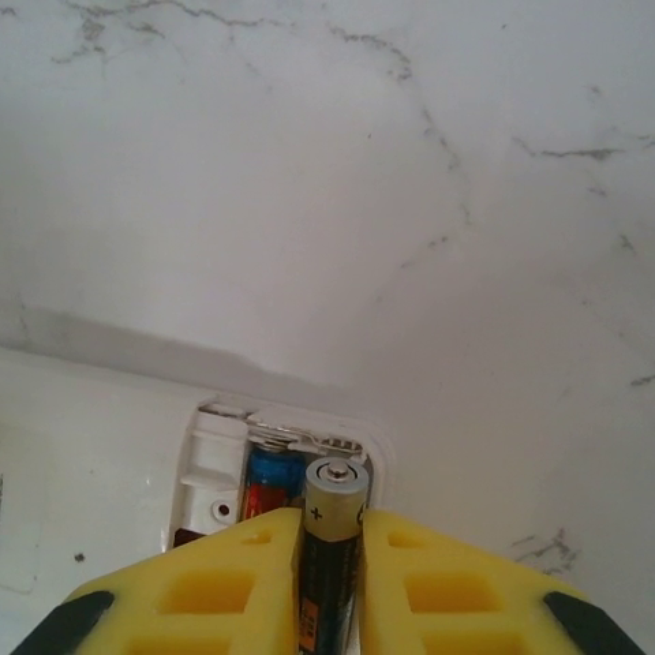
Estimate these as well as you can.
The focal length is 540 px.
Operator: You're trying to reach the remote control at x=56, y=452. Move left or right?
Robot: left
